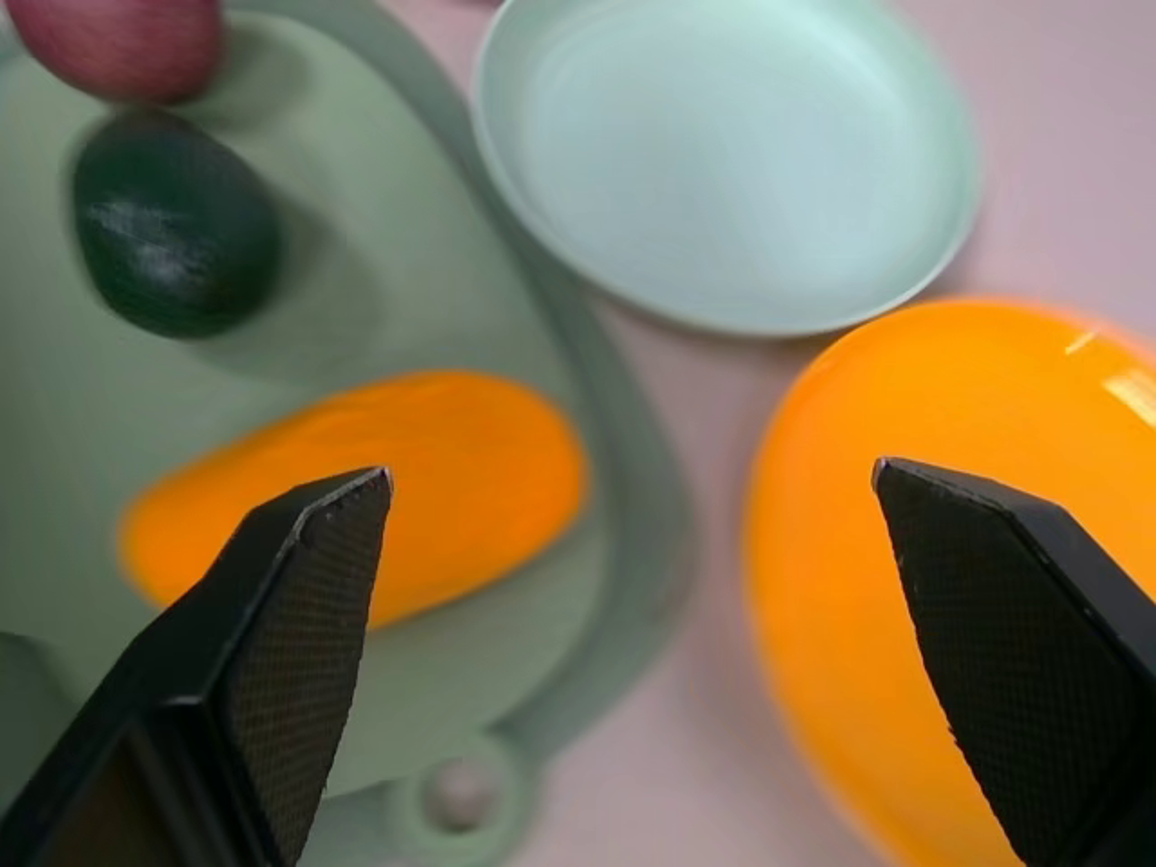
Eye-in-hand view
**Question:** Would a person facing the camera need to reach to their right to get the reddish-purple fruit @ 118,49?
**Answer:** yes

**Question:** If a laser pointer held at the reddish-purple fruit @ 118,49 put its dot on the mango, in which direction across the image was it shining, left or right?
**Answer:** right

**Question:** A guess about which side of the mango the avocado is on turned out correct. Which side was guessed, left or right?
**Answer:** left

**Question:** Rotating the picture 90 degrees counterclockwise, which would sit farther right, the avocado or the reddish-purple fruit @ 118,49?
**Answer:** the avocado

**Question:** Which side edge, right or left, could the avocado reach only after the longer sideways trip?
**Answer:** right

